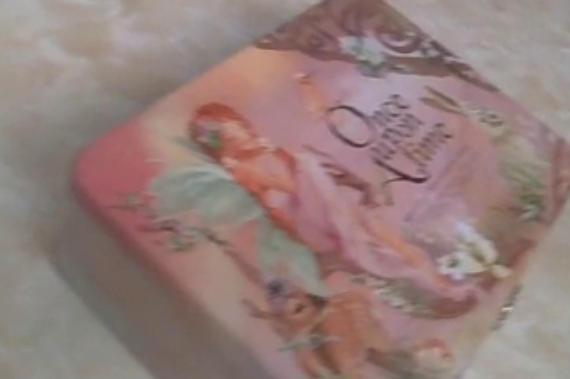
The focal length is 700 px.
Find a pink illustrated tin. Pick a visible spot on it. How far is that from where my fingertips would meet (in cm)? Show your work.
Where the fingertips would meet: at (254, 353), depth ≈ 9.4 cm
Pink illustrated tin: at (325, 216), depth ≈ 31.8 cm
Ahead = object depth - fingertip depth = 31.8 - 9.4 = 22.4 cm
Right of the fingertips ≈ 3.4 cm
Down from the fingertips ≈ 1.9 cm
Straight-line distance = sqrt(ahead^2 + right^2 + down^2) = sqrt(22.4^2 + 3.4^2 + 1.9^2) = 22.7 cm
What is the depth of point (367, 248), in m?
0.314
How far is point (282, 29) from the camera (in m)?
0.395
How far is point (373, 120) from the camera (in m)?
0.372
